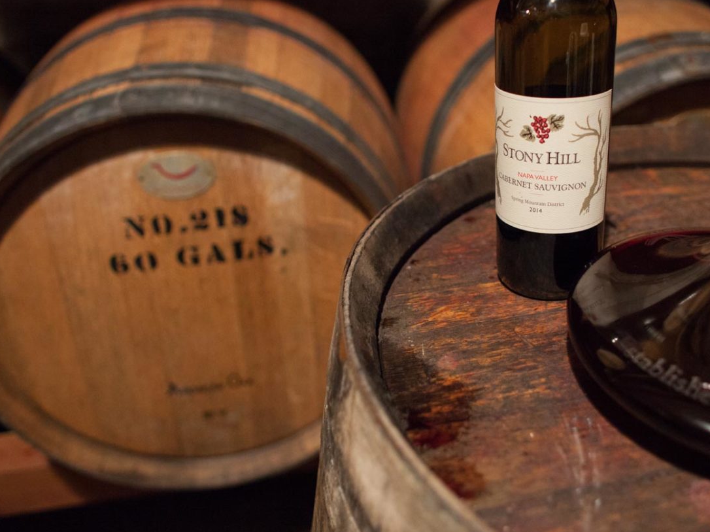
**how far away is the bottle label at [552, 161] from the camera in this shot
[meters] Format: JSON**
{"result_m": 0.656}

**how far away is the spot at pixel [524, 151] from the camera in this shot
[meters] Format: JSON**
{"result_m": 0.661}

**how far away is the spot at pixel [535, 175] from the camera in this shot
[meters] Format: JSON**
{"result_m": 0.663}

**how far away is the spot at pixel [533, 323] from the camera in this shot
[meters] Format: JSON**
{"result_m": 0.676}

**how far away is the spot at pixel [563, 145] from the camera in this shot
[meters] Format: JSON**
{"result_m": 0.649}

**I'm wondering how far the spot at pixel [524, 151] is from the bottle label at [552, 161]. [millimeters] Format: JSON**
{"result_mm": 22}

